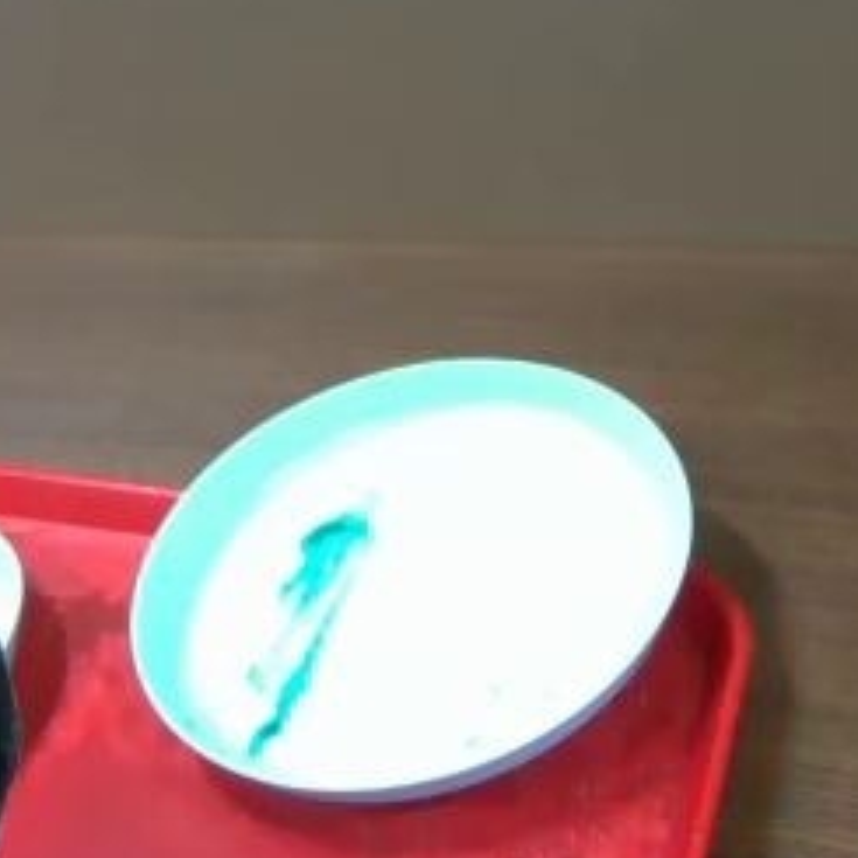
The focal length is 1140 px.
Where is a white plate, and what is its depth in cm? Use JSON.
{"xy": [467, 481], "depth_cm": 41.3}
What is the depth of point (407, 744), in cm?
32.3
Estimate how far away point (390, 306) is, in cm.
61.6
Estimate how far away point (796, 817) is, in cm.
29.9
